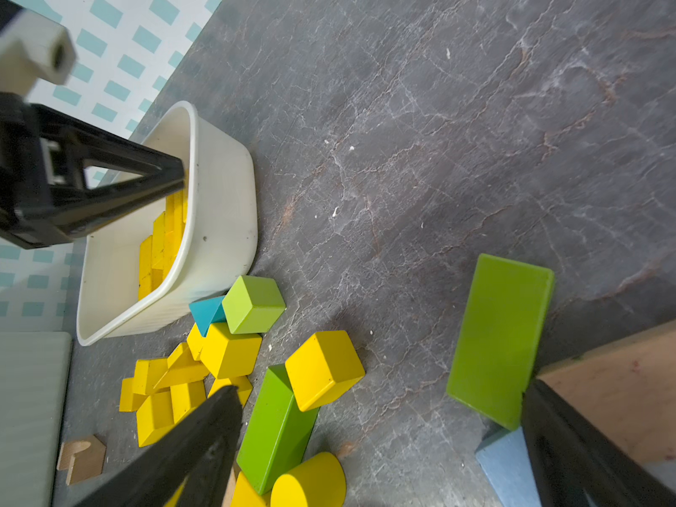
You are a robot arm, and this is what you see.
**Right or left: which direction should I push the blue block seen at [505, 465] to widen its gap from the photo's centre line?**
Right

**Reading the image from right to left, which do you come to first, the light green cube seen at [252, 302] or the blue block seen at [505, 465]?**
The blue block

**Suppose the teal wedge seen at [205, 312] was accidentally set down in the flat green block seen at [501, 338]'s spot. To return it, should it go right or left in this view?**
Left

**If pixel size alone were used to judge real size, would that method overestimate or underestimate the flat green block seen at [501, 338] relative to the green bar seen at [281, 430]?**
Overestimate

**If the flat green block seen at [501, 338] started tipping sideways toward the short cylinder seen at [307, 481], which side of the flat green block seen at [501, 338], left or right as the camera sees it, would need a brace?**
Left

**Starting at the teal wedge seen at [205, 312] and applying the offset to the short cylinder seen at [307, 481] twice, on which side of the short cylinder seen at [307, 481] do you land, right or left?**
Right

